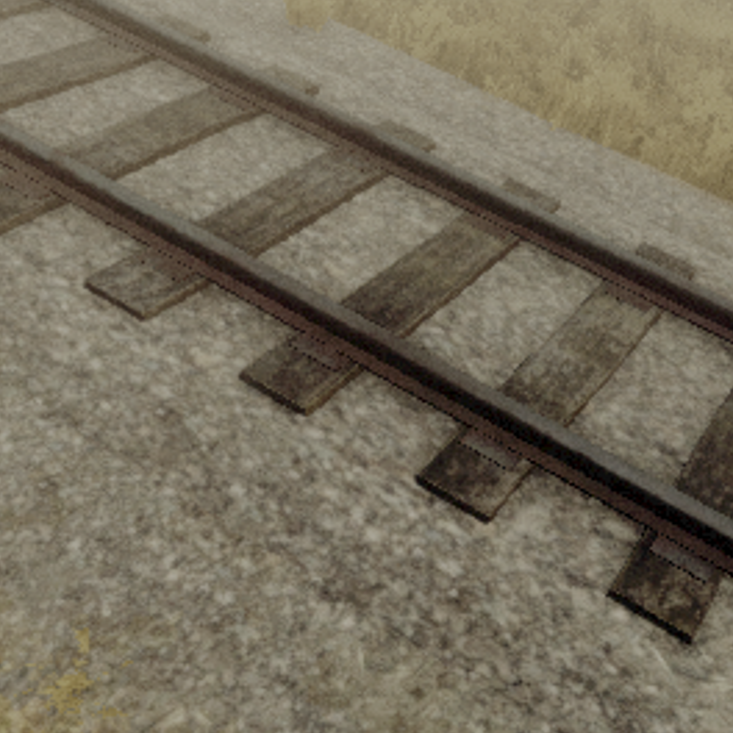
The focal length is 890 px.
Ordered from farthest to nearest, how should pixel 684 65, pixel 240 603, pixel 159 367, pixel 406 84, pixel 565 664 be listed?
pixel 684 65 > pixel 406 84 > pixel 159 367 > pixel 240 603 > pixel 565 664

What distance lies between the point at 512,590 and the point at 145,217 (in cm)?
273

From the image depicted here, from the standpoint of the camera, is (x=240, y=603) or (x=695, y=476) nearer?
(x=240, y=603)

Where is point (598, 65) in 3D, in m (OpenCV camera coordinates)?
(2.30, -2.95, 8.52)

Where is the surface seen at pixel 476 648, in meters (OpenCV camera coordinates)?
(0.45, 1.13, 3.49)

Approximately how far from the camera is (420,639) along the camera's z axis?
3.56 metres

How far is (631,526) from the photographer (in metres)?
3.85

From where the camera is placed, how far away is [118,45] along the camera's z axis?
6.61 m

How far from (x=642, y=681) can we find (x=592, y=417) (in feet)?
4.66

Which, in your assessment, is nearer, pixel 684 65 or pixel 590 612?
pixel 590 612

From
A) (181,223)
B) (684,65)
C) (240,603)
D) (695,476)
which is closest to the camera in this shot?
(240,603)

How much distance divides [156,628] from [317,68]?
186 inches

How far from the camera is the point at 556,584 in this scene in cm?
361

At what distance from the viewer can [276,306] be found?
4.68 m

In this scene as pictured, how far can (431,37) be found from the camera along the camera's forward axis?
26.4 feet

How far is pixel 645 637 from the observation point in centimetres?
343

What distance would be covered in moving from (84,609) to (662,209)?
178 inches

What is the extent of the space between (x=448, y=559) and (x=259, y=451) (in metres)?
0.99

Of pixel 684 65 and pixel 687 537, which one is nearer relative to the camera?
pixel 687 537

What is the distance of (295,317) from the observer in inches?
182

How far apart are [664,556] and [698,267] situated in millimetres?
2408

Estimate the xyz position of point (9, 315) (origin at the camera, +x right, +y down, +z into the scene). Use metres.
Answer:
(-1.63, -0.23, 4.70)

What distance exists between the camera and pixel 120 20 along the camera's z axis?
672 centimetres
